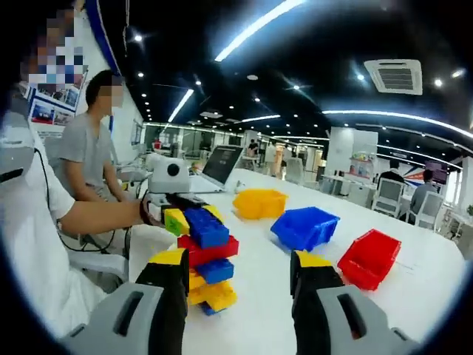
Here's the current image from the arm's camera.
In image coordinates, must the laptop move up or down to reach the blue bin at pixel (304, 227)?
down
What depth direction, closer to the camera or farther from it, takes the laptop to the blue bin at pixel (304, 227)?
closer
To place the laptop at the blue bin at pixel (304, 227), which direction across the image would it travel, left or right?
right
In camera terms, the target is the yellow bin at pixel (259, 202): what left/right, up/down and forward/back move should the blue bin at pixel (304, 227) make to get there? Report lengths in metres.
left 0.143, up 0.077, forward 0.056
